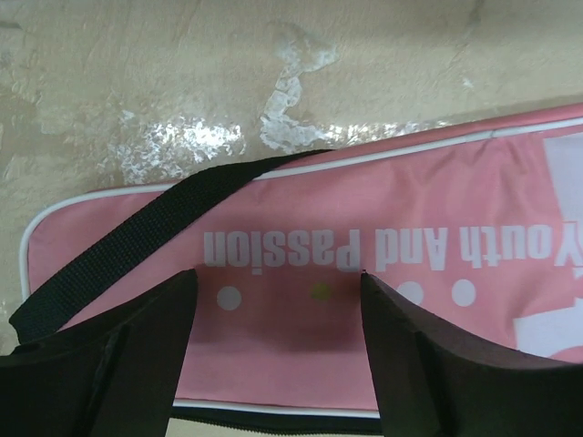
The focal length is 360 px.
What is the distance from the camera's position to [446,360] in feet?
0.22

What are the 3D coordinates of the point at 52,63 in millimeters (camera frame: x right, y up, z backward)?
(-115, 74, -165)

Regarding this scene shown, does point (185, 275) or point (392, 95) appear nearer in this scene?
point (185, 275)

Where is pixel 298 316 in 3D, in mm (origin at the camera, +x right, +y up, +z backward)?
(0, -44, -164)

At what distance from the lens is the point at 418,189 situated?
16.4 cm

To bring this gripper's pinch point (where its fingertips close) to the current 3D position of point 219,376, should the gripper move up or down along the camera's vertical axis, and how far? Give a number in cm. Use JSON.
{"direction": "down", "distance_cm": 4.9}

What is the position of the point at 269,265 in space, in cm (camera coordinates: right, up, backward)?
(-1.3, -2.0, -16.4)

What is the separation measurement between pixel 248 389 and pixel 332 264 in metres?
0.07

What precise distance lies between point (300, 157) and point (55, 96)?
0.12 metres

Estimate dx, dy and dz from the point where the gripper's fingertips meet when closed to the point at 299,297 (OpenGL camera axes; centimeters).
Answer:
(0.9, -1.1, -1.6)

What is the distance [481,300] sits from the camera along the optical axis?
0.536 ft

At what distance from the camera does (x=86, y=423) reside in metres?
0.07

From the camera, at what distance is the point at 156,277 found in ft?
0.54

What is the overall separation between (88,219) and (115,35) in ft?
0.28

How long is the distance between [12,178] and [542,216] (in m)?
0.26

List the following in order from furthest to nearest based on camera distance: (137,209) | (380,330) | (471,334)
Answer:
(137,209) > (380,330) > (471,334)

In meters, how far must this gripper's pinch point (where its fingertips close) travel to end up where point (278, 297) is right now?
0.02

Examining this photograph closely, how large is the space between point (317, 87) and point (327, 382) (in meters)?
0.14

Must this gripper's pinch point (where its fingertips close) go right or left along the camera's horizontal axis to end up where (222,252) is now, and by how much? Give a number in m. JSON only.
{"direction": "left", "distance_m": 0.026}

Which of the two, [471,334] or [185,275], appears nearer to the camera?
[471,334]

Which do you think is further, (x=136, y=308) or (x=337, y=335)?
(x=337, y=335)

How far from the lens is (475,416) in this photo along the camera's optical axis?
0.188 feet

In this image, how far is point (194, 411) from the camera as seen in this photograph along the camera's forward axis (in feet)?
0.55

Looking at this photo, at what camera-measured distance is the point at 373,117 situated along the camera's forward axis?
0.559 feet

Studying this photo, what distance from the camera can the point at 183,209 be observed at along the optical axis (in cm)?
16.1

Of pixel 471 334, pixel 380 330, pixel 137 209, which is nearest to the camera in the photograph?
pixel 471 334

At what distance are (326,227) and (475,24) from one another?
116mm
